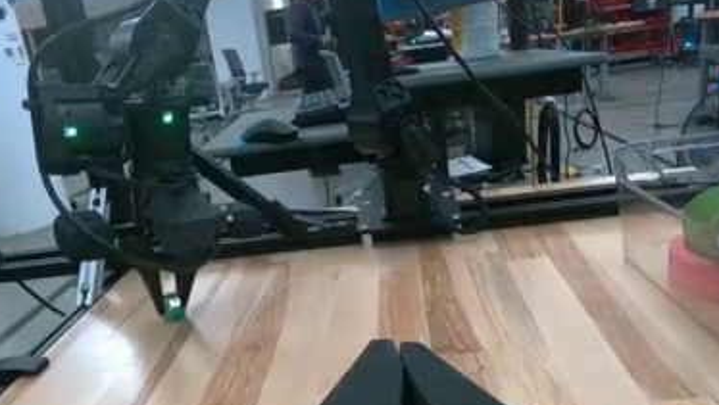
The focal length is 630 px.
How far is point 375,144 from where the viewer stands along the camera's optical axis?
725mm

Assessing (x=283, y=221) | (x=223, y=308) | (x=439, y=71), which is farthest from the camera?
(x=439, y=71)

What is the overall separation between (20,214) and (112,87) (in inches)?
159.85

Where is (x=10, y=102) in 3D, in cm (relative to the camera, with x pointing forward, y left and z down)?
(395.4, 221.9, -63.0)

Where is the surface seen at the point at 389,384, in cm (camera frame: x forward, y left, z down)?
(8.4, -0.4, 2.5)

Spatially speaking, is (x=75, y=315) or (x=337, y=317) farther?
(x=75, y=315)

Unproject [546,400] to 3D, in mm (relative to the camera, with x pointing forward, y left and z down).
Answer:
(406, -124, 131)

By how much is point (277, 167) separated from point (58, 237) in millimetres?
692

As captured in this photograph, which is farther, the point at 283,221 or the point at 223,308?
the point at 283,221

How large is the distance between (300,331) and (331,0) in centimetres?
35.4

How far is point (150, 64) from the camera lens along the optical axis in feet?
1.745

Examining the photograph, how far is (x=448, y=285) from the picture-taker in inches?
24.04

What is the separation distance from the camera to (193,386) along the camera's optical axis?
0.478 meters

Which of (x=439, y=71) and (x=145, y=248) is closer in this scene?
(x=145, y=248)

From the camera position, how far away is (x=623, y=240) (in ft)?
2.052

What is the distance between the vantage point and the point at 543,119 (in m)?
1.514

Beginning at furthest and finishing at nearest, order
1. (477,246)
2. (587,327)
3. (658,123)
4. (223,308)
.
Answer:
1. (658,123)
2. (477,246)
3. (223,308)
4. (587,327)

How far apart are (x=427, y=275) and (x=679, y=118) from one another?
4694 mm

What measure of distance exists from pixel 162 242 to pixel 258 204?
224 mm

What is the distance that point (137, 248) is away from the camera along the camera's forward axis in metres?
0.565

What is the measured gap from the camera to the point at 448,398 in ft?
0.262

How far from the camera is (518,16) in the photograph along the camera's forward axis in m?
1.547

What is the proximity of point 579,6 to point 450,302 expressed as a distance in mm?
4877
